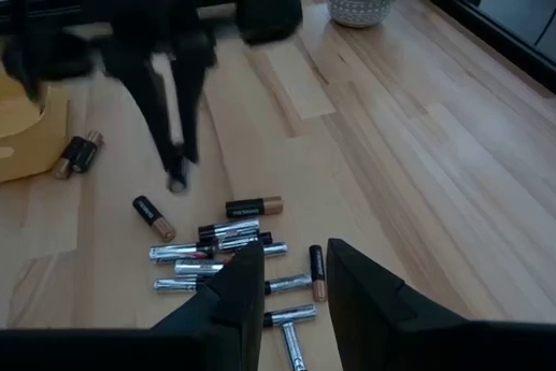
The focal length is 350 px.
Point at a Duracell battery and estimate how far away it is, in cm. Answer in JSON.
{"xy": [152, 216], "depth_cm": 29.0}
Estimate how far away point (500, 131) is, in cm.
36.1
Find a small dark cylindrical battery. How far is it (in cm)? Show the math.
Position in the image: (314, 248)
Edges: (315, 245), (321, 302)
Apparent span = √((321 − 315)² + (302 − 245)²) = 57 px
Real span ≈ 4.3 cm
Depth = focal length × real span / apparent span = 350 × 4.3 / 57 = 26.4 cm
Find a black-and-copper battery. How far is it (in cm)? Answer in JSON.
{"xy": [85, 157], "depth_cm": 33.6}
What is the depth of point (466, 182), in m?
0.320
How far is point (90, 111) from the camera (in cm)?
39.7
